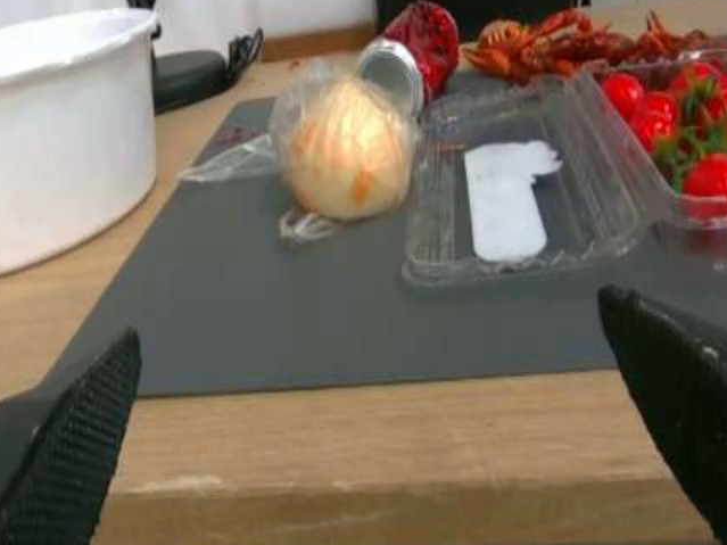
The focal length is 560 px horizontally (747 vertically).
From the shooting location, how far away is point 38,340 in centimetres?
26.5

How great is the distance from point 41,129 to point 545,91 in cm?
32.6

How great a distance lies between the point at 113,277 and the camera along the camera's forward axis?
0.303 metres

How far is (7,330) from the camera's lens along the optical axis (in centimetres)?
27.5

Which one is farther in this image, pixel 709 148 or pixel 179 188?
pixel 179 188

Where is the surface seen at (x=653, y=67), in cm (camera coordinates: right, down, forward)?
(19.5, -10.4, 39.0)

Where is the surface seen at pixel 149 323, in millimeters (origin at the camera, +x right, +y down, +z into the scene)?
(-104, 19, 261)

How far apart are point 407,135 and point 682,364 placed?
24.8 centimetres

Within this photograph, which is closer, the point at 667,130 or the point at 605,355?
the point at 605,355

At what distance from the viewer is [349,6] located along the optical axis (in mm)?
717

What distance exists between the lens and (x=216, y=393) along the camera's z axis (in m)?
0.219

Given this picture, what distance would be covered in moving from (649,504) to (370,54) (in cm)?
29.6

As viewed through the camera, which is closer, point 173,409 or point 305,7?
point 173,409

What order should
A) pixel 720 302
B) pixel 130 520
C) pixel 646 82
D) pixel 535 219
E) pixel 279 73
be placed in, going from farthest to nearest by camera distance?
pixel 279 73
pixel 646 82
pixel 535 219
pixel 720 302
pixel 130 520

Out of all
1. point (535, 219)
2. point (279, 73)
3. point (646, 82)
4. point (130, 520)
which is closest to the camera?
point (130, 520)

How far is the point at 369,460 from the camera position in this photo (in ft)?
0.608

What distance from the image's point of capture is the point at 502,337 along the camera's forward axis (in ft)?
0.743

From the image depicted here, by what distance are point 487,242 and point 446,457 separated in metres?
0.117

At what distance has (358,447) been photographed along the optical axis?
18.9cm

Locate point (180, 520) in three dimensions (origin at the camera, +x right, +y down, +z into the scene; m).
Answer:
(-0.063, 0.064, 0.184)

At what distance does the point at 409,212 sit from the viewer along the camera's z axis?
0.310m

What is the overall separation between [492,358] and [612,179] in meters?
0.110

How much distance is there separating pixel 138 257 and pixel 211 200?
68 mm
